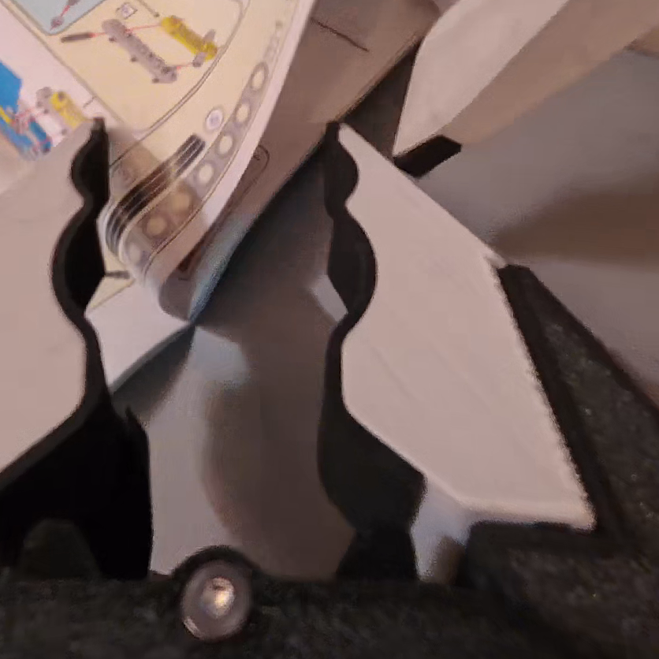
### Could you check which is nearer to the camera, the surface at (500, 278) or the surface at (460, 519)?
The surface at (460, 519)

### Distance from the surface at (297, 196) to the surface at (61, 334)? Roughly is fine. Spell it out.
Ten centimetres

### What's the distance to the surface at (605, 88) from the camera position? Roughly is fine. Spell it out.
Fifteen centimetres

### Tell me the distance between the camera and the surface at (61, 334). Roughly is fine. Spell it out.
Eight centimetres

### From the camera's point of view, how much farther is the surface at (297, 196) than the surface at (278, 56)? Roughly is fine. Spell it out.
Three centimetres

